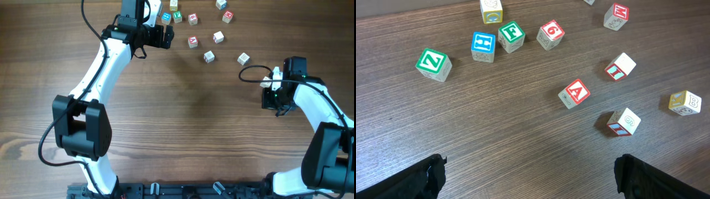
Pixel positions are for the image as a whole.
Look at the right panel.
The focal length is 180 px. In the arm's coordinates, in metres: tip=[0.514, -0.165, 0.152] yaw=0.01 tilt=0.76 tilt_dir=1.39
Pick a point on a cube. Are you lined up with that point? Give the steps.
Cube: at (574, 93)
Where the gripper would land, going straight down: (512, 157)
Gap right in the picture ~ 0.082 m
Gap up in the picture ~ 0.086 m
Picture right, in the arm's axes = (cos(yaw), sin(yaw)) = (cos(0.01), sin(0.01)) = (1.000, 0.010)
Picture up, in the arm's axes = (-sin(yaw), cos(yaw)) = (-0.010, 1.000)
Move = gap right * picture right + gap up * picture up = 0.082 * (1.000, 0.010) + 0.086 * (-0.010, 1.000) = (0.081, 0.087) m
Goal = tip + move = (0.514, -0.165) + (0.081, 0.087) = (0.595, -0.078) m
Length of the move = sqrt(0.081**2 + 0.087**2) = 0.119 m
Lined up (within 0.02 m)? 0.119 >= 0.02, so no
